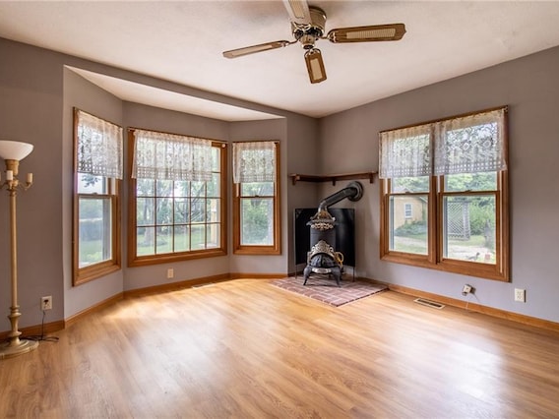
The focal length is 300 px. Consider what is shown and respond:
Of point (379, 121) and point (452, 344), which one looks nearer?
point (452, 344)

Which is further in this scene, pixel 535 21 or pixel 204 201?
pixel 204 201

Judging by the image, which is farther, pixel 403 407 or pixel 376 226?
pixel 376 226

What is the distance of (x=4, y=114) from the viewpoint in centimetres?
260

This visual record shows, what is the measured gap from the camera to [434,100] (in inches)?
145

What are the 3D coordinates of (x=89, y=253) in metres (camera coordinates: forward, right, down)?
(3.36, -2.16, 0.50)

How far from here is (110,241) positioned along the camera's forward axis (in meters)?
3.70

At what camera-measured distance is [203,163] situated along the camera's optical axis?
4535 mm

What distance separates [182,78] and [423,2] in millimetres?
2526

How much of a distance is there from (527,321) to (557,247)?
79 centimetres

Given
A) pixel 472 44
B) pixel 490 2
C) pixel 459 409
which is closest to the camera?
pixel 459 409

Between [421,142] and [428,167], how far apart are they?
13.7 inches

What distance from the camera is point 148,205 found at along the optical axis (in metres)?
4.10

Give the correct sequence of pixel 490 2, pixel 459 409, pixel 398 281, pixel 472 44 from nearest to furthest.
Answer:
pixel 459 409 → pixel 490 2 → pixel 472 44 → pixel 398 281

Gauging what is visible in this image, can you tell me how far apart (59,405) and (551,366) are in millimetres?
3378

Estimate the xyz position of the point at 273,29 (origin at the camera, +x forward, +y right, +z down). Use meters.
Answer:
(2.52, -0.05, -1.53)

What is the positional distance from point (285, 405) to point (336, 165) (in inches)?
149

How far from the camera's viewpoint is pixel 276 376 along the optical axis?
2.10 meters

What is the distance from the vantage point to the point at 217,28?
2.48 meters

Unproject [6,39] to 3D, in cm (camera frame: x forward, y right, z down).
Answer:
(260, -240, -149)

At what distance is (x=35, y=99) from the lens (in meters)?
2.73

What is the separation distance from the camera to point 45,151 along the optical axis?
2.79 meters

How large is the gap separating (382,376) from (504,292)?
1971 mm
